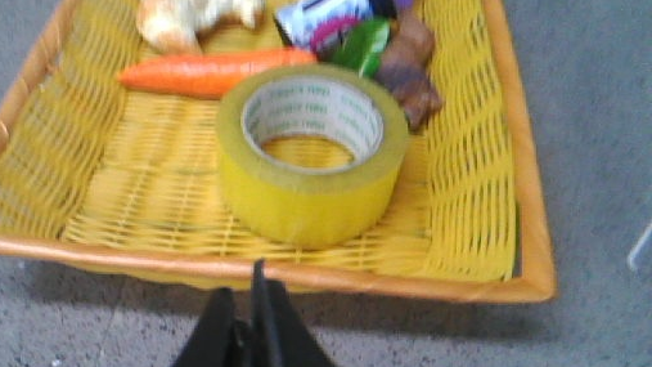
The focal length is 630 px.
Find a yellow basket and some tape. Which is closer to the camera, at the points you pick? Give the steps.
Yellow basket: pixel (90, 174), depth ≈ 39.4 cm
Tape: pixel (301, 206), depth ≈ 33.4 cm
Depths: 33.4 < 39.4
Answer: tape
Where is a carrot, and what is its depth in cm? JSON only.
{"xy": [187, 75], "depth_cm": 43.4}
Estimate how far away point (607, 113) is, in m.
0.449
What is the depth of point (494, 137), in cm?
35.7
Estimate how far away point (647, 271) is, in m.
0.359
